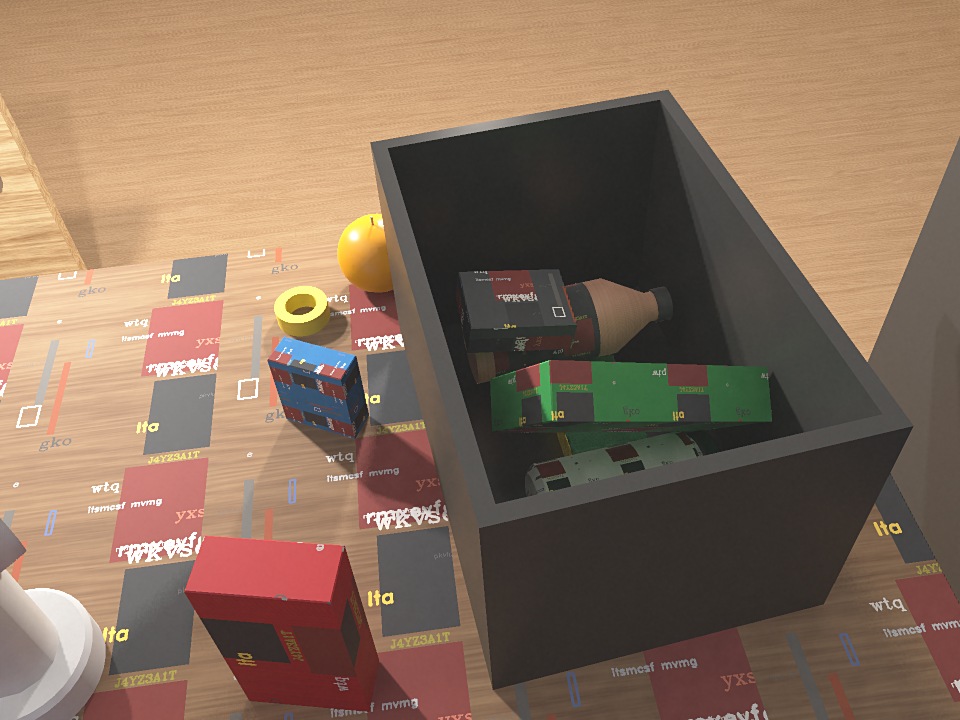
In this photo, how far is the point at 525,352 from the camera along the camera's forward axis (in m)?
0.76

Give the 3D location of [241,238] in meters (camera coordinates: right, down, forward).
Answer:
(-0.632, -0.322, 2.383)

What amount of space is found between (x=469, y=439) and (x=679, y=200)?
0.35m

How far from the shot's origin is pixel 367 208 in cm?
244.5

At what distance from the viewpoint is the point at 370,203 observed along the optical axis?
2.46 metres

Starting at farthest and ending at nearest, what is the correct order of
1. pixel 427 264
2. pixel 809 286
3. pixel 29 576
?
pixel 427 264 → pixel 29 576 → pixel 809 286

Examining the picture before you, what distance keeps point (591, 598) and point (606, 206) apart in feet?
1.29

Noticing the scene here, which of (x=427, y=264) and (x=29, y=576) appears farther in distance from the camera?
(x=427, y=264)

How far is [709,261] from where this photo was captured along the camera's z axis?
0.73 meters

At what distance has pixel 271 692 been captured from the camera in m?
0.64

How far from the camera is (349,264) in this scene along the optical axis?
0.90 metres

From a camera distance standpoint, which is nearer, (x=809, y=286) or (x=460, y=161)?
(x=809, y=286)

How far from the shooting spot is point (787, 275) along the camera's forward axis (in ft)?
2.00

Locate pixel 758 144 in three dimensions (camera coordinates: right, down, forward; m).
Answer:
(0.793, -0.614, 2.561)

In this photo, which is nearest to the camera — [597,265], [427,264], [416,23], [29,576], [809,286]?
[809,286]

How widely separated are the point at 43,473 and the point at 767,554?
61.5 centimetres

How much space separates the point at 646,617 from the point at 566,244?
0.37 metres

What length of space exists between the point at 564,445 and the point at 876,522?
25.9cm

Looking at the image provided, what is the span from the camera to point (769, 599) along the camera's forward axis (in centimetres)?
65.3

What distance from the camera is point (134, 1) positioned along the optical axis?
10.955 feet

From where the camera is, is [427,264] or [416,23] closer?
[427,264]

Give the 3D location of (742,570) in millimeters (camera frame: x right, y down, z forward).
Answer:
(177, 142, 607)

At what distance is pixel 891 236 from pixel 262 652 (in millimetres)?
2119
